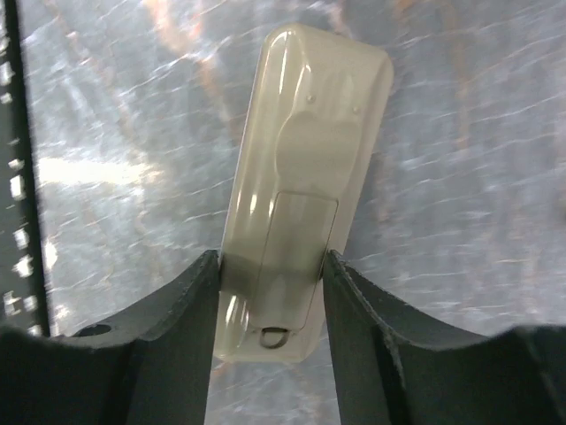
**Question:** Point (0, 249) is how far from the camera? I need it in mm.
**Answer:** Around 149mm.

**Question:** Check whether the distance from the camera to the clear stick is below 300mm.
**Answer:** I can't find the clear stick in this picture.

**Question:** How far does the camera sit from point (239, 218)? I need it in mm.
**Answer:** 137mm or so.

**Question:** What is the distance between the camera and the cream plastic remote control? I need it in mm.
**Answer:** That's 129mm.

